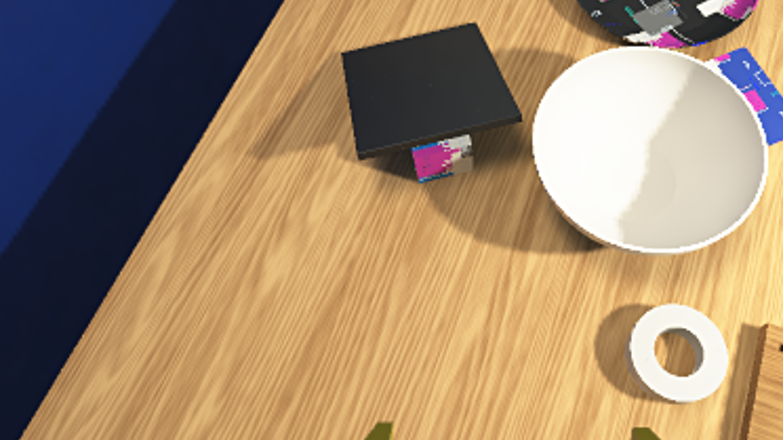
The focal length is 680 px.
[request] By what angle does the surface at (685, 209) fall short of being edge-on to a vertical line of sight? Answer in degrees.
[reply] 49°
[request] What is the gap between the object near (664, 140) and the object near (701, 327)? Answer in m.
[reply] 0.036 m
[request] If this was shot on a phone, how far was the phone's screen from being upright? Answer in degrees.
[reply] 68°
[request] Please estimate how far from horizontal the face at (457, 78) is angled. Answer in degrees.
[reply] 24°
